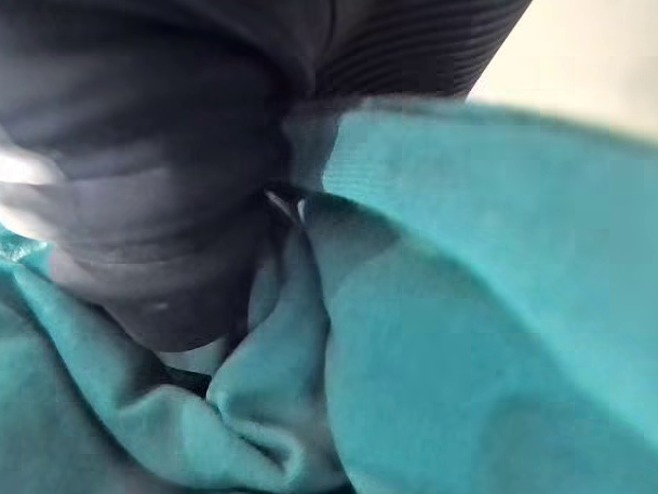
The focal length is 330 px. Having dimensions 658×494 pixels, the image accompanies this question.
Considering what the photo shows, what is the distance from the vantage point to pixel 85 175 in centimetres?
5.3

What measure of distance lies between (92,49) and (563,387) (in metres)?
0.073

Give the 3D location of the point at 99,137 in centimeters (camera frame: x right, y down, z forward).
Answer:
(-3.3, -1.6, 4.8)

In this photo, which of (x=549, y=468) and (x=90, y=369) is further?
(x=90, y=369)

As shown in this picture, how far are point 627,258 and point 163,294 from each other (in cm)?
7.4

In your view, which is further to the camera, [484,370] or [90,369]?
[90,369]

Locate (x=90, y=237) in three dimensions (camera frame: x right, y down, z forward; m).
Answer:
(-0.044, -0.002, 0.060)

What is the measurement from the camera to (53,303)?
0.073 meters

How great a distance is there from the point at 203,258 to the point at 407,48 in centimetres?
11.6

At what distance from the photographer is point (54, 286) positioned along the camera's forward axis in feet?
0.241

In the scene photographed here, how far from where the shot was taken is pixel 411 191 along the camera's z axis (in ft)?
0.169

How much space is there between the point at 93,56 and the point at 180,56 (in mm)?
10

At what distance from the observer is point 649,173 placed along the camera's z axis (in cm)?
3.5

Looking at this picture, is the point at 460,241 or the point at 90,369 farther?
the point at 90,369

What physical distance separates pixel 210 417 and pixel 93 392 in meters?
0.026

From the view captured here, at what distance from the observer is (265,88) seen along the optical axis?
56 mm

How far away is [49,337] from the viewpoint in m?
0.073

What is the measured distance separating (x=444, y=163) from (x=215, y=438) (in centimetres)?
6.9

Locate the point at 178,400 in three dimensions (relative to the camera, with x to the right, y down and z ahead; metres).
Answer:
(-0.033, 0.034, 0.071)

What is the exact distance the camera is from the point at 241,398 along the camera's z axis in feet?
0.224

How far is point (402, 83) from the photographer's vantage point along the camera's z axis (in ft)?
0.350
